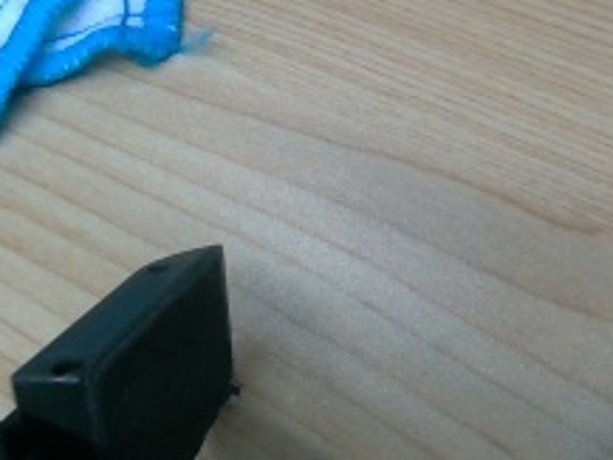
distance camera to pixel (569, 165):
11.4 cm.
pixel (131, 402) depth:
6.7 cm.
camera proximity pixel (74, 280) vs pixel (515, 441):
Pixel (515, 441).
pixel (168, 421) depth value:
7.5 cm.
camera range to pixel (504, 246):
10.7 cm.
